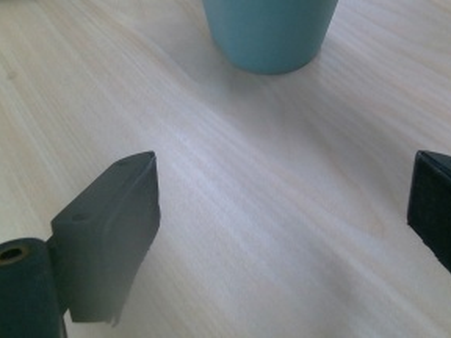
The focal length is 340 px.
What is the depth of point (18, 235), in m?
0.151
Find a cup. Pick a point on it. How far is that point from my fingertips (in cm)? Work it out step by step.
Where the fingertips would meet: pixel (280, 169), depth ≈ 11.2 cm
Cup: pixel (271, 0), depth ≈ 15.7 cm
Ahead = object depth - fingertip depth = 15.7 - 11.2 = 4.5 cm
Right of the fingertips ≈ 0.0 cm
Down from the fingertips ≈ -7.5 cm
Distance = sqrt(ahead^2 + right^2 + down^2) = sqrt(4.5^2 + 0.0^2 + (-7.5)^2) = 8.7 cm
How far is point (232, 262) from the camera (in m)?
0.146
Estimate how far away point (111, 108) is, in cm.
18.9
